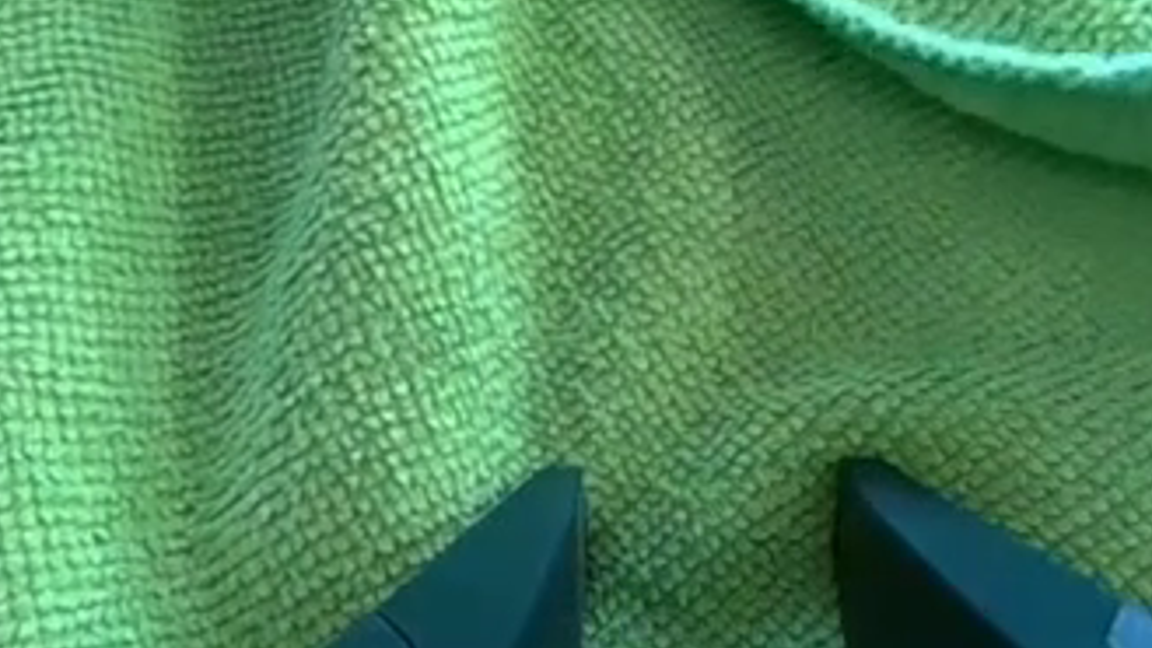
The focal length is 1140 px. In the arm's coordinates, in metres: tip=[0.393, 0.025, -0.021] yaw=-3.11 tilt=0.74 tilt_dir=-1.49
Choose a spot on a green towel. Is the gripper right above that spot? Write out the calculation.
Green towel: pixel (698, 89)
Where the gripper would land: (718, 517)
Error right in the image: about -0.001 m
Error up in the image: about 0.044 m
Image right, in the arm's axes = (cos(yaw), sin(yaw)) = (cos(-3.11), sin(-3.11)) = (-1.000, -0.032)
Image up, in the arm's axes = (-sin(yaw), cos(yaw)) = (0.032, -1.000)
Move = error right * image right + error up * image up = -0.001 * (-1.000, -0.032) + 0.044 * (0.032, -1.000) = (0.002, -0.044) m
Target = tip + move = (0.393, 0.025) + (0.002, -0.044) = (0.395, -0.019) m
Length of the move = sqrt(0.002^2 + (-0.044)^2) = 0.044 m
Lined up (within 0.02 m)? 0.044 >= 0.02, so no
